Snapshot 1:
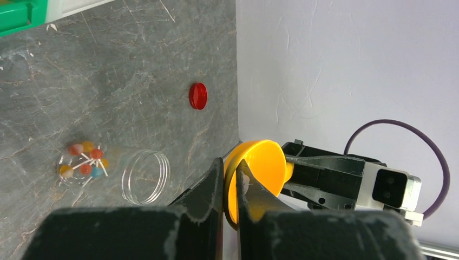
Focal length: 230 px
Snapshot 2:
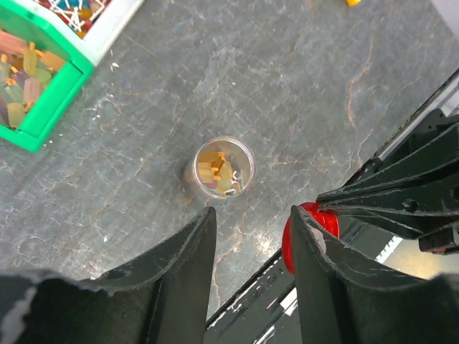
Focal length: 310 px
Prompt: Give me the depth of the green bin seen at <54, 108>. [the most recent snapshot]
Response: roughly 35 cm

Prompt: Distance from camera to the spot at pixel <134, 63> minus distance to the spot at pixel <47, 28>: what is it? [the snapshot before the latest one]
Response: roughly 12 cm

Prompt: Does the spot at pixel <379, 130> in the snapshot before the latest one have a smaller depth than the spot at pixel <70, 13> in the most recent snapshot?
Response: nope

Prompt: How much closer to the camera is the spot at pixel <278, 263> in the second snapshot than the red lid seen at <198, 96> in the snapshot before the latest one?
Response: 12 cm

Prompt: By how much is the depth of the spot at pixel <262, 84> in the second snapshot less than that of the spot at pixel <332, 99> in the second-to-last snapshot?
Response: 29 cm

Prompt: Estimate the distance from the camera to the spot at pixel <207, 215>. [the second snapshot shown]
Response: roughly 13 cm

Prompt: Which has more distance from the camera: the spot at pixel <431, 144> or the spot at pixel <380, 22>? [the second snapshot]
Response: the spot at pixel <380, 22>

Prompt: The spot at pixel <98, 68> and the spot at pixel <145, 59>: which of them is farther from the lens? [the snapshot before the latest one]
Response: the spot at pixel <145, 59>

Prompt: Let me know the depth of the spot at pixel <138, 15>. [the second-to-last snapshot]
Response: roughly 38 cm

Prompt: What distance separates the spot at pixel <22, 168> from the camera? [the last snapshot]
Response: roughly 37 cm

